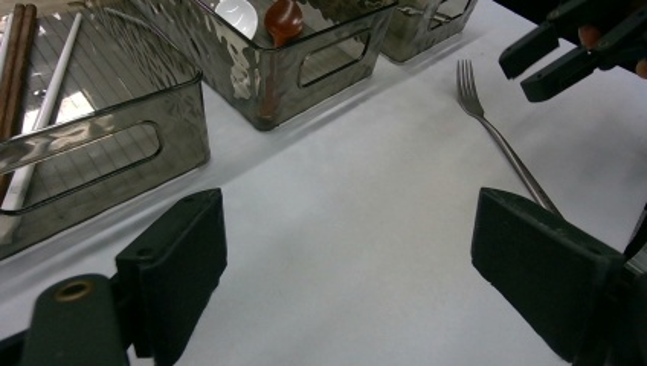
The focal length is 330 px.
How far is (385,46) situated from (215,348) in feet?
1.081

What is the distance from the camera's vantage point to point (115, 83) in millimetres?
279

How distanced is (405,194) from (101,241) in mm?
211

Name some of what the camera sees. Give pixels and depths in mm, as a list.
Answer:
- fork (498,138): 314 mm

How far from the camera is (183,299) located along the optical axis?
0.073 m

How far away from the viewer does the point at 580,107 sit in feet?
1.239

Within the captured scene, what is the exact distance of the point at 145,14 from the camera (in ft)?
1.042

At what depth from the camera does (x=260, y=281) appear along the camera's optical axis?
0.669 ft

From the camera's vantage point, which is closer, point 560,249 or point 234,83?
point 560,249

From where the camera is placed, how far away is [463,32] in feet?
1.430

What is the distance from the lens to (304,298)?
0.202 meters

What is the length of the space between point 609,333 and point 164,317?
0.085m

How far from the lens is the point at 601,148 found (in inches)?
13.34

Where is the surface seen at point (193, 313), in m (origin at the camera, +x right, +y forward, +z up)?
(-0.031, 0.078, -0.031)

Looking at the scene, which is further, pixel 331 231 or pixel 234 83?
pixel 234 83

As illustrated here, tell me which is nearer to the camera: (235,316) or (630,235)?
(235,316)

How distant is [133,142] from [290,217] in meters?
0.131

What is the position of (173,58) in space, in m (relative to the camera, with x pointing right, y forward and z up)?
(-0.097, 0.213, 0.081)
